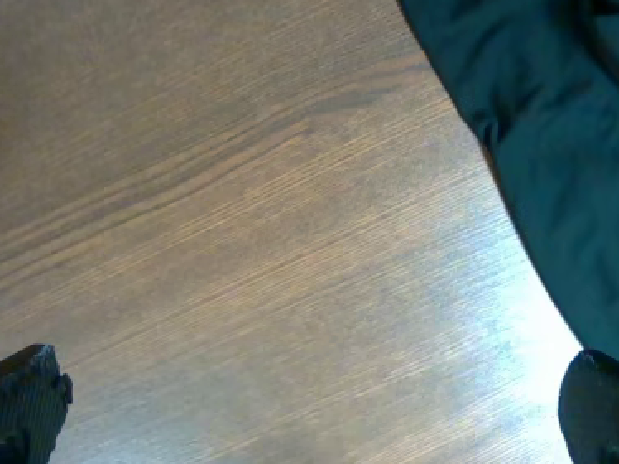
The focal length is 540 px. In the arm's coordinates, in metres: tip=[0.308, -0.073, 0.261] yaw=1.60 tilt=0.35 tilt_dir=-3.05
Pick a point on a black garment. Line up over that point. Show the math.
Black garment: at (614, 131)
Where the gripper would land: (323, 200)
Gap right in the image ≈ 0.182 m
Gap up in the image ≈ 0.046 m
Image right, in the arm's axes = (cos(yaw), sin(yaw)) = (cos(1.60), sin(1.60)) = (-0.029, 1.000)
Image up, in the arm's axes = (-sin(yaw), cos(yaw)) = (-1.000, -0.029)
Move = gap right × image right + gap up × image up = 0.182 × (-0.029, 1.000) + 0.046 × (-1.000, -0.029) = (-0.051, 0.181) m
Target = tip + move = (0.308, -0.073) + (-0.051, 0.181) = (0.257, 0.108) m
Length of the move = √((-0.051)² + 0.181²) = 0.188 m
Lined up before the move (within 0.02 m)? 0.188 ≥ 0.02, so no
